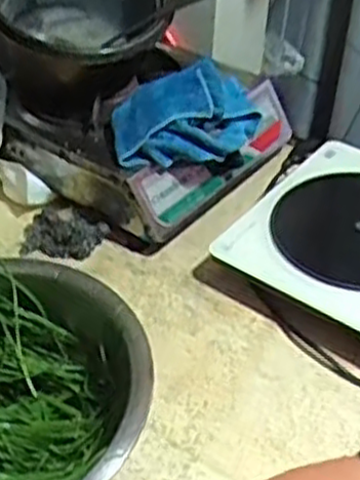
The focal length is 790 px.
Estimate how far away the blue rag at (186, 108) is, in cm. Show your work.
Edge pixels: (111, 115), (262, 115)
True size ≈ 18.7 cm
Size in the image = 262 − 111 = 151 px
Depth = focal length × true size ÷ size in the image = 790 × 18.7 ÷ 151 = 97.8 cm
